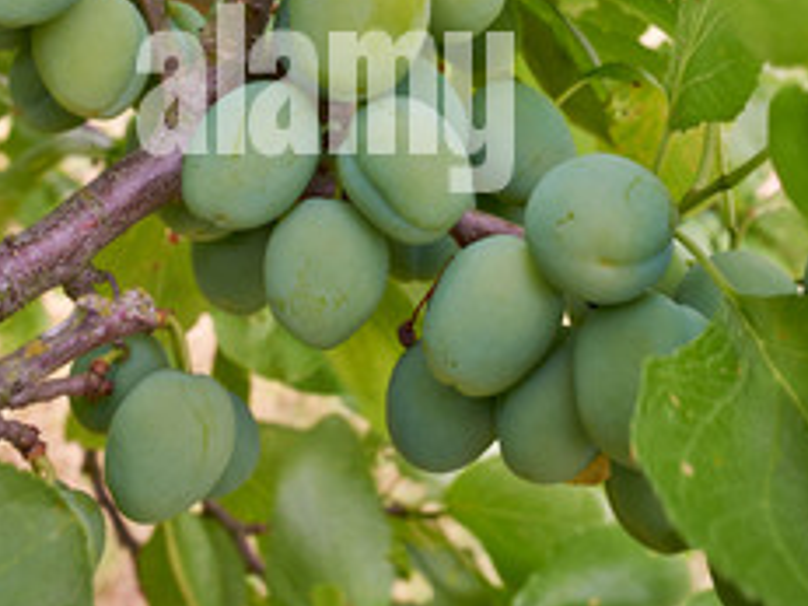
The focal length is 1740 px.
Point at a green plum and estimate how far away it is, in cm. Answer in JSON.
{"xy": [624, 362], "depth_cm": 40.2}
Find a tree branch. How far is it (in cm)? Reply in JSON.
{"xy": [64, 225], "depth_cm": 43.1}
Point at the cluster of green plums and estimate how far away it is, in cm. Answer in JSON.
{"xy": [306, 124], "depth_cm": 42.8}
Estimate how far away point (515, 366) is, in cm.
41.7
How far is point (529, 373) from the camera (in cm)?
43.0
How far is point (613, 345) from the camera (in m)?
0.41
